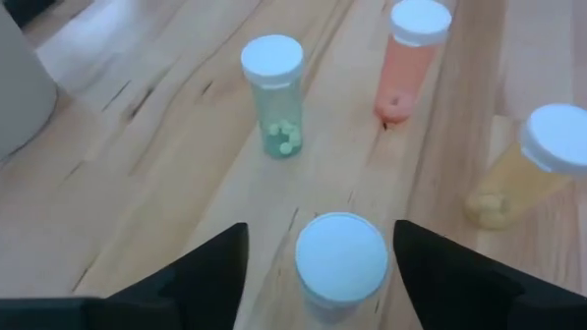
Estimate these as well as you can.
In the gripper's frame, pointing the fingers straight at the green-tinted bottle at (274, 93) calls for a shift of 2 cm left and 4 cm up.
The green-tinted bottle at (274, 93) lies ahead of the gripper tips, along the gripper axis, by 4 cm.
